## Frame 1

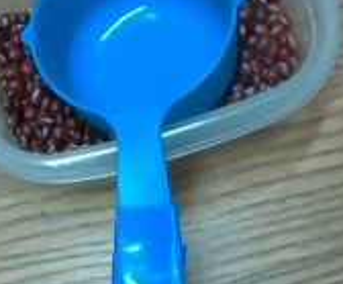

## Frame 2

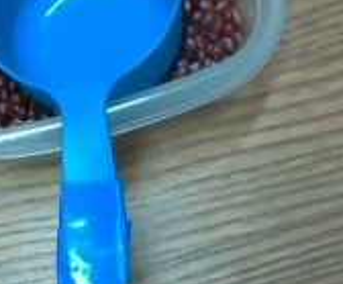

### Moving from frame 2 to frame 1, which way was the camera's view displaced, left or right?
left

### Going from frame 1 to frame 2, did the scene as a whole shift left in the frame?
yes

